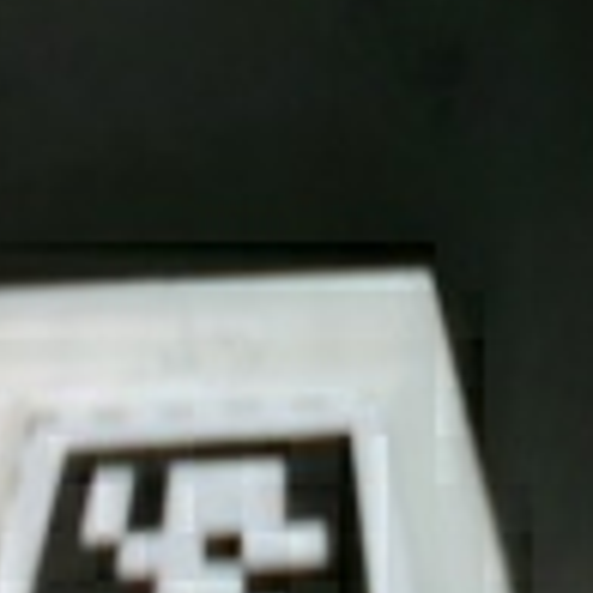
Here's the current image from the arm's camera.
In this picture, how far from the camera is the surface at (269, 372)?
The distance between the lens and the surface at (269, 372) is 7.6cm.
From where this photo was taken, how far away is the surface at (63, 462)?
Measured from the camera, the surface at (63, 462) is 6.8cm away.
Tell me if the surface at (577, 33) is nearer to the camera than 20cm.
Yep.
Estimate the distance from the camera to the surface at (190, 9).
The surface at (190, 9) appears at a camera distance of 9.4cm.
